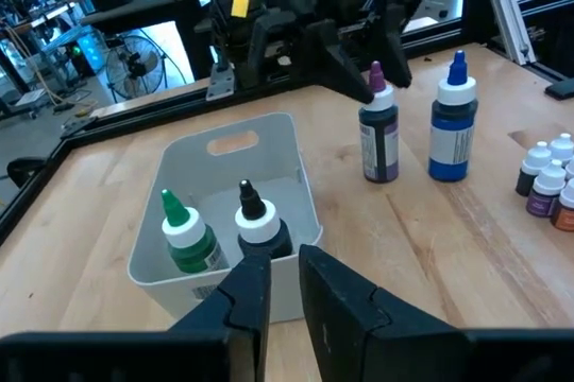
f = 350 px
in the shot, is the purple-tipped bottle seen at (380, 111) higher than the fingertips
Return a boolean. True.
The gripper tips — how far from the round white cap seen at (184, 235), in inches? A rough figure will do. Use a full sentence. The gap between the jaw tips and the round white cap seen at (184, 235) is about 5 inches.
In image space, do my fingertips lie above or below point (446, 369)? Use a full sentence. In the image, the fingertips are above point (446, 369).
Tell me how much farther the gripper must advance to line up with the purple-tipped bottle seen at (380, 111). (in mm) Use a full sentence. The purple-tipped bottle seen at (380, 111) lies ahead of the gripper tips, along the gripper axis, by 215 millimetres.
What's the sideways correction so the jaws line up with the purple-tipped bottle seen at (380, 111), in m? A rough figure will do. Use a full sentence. I need to move sideways to line up with the purple-tipped bottle seen at (380, 111), and the move is 0.10 metres right.
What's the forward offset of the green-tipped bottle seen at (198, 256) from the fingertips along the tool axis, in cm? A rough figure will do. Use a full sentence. The approach-axis offset between the TCP and the green-tipped bottle seen at (198, 256) is 11 centimetres.
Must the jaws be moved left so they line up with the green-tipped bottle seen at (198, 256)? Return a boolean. True
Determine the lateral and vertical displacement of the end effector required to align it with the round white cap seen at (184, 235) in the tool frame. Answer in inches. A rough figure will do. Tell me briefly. Shift 2 inches left and 2 inches down.
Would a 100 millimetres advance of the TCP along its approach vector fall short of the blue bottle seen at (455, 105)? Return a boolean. True
